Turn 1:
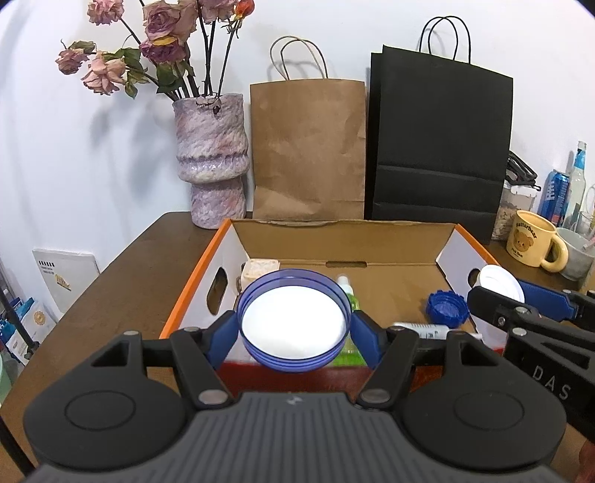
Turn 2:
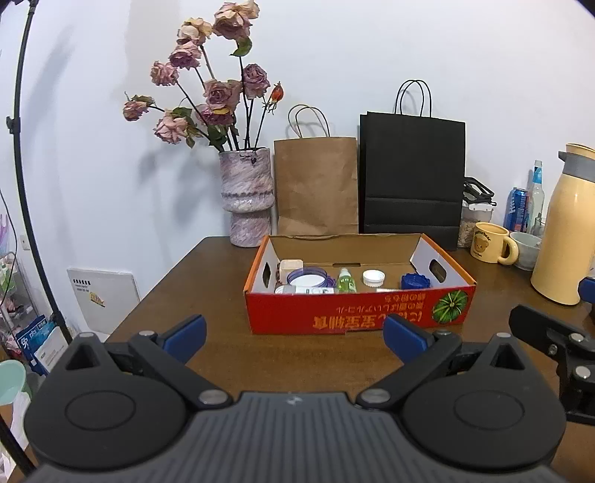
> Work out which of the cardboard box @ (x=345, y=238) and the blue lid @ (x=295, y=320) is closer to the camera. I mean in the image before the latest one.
the blue lid
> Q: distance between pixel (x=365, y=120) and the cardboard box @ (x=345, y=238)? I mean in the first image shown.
approx. 21.9 centimetres
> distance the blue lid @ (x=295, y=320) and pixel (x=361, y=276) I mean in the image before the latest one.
approx. 23.1 centimetres
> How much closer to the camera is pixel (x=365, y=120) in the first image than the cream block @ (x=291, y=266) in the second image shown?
7.0 centimetres
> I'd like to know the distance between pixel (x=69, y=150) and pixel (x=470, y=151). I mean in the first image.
approx. 94.1 centimetres
